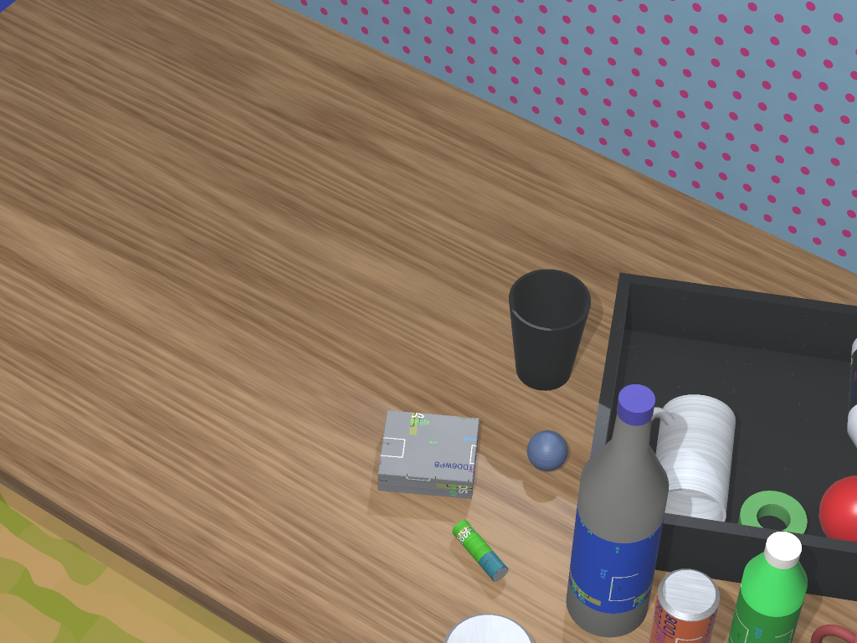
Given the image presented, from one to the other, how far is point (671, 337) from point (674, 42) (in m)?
0.344

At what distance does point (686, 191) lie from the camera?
2.357 m

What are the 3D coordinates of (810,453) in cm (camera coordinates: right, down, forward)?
(37.5, 12.9, 199.8)

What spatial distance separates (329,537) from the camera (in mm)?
1927

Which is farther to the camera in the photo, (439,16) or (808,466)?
(439,16)

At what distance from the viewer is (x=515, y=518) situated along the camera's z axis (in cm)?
194.5

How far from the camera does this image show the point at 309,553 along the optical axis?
6.283 feet

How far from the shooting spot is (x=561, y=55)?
2333 millimetres

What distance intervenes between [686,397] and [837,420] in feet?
0.579

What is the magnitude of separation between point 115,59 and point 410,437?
670 mm

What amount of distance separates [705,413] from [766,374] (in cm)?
15.2

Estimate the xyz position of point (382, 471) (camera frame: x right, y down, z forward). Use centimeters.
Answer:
(-4.4, 14.3, 194.3)

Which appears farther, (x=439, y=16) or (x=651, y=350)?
(x=439, y=16)

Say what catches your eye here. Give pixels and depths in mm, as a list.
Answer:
- battery (479, 550): 1899 mm
- ball (547, 450): 1954 mm

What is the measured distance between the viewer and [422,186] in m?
2.236

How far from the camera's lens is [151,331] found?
6.866 ft

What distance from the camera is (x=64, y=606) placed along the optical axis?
2748 mm

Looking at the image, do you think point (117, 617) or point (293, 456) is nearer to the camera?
point (293, 456)
